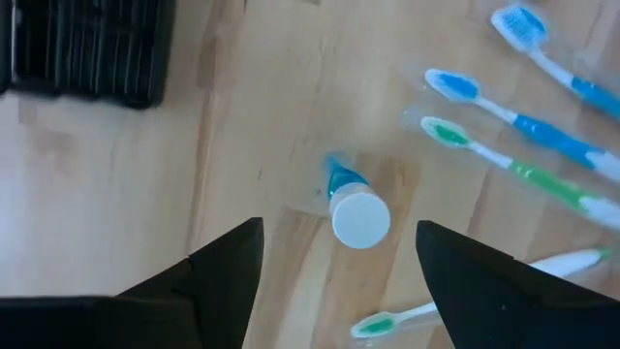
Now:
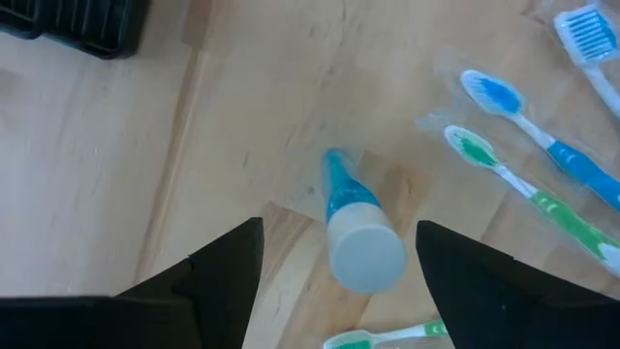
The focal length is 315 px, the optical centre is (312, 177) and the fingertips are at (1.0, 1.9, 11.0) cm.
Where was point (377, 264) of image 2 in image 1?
[371, 223]
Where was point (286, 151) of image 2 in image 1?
[292, 162]
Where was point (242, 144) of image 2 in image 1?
[255, 162]
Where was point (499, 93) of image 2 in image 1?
[457, 84]
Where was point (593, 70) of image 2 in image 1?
[535, 53]
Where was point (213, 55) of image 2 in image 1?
[222, 93]
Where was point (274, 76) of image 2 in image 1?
[273, 101]
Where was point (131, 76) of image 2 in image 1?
[160, 120]
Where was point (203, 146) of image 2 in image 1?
[224, 168]
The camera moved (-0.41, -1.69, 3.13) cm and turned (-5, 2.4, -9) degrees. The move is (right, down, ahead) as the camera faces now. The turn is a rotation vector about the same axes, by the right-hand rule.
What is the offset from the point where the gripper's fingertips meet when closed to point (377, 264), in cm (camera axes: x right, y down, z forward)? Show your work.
Match in image 1: (371, 223)
Lens distortion: small
Without the rotation = (371, 223) rotated by (5, -2.4, 9) degrees = (351, 203)
Disparity in y = 203 - 264 = -61 px
Pixels from centre = 203 - 177 = 26 px
Depth = (focal length · move down - pixels from centre · move ahead) / disparity = (315 · (-1.69) - 26 · 3.13) / (-61) = (-532.35 - 81.38) / (-61) = -613.73 / (-61) = 10.1 cm
Right of the camera = (x - centre x) · depth / focal length = (377 - 312) · 10.1 / 315 = 2.1 cm
Down from the camera = (y - centre y) · depth / focal length = (264 - 177) · 10.1 / 315 = 2.8 cm
From the fingertips = (right, down, depth) - fingertips = (2.1, 2.8, 10.1) - (1.0, 1.9, 11.0) = (1.1, 0.9, -0.9) cm
Would the fingertips close on that exact spot? yes
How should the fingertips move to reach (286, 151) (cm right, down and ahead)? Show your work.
Match in image 1: (292, 162)
Lens distortion: small
Without the rotation = (292, 162) rotated by (5, -2.4, 9) degrees = (283, 130)
Disparity in y = 130 - 151 = -21 px
Pixels from centre = 130 - 177 = -47 px
Depth = (focal length · move down - pixels from centre · move ahead) / disparity = (315 · (-1.69) - (-47) · 3.13) / (-21) = (-532.35 - (-147.11)) / (-21) = -385.24 / (-21) = 18.3 cm
Right of the camera = (x - centre x) · depth / focal length = (286 - 312) · 18.3 / 315 = -1.5 cm
Down from the camera = (y - centre y) · depth / focal length = (151 - 177) · 18.3 / 315 = -1.5 cm
From the fingertips = (right, down, depth) - fingertips = (-1.5, -1.5, 18.3) - (1.0, 1.9, 11.0) = (-2.5, -3.4, 7.3) cm
Would the fingertips close on that exact spot? no
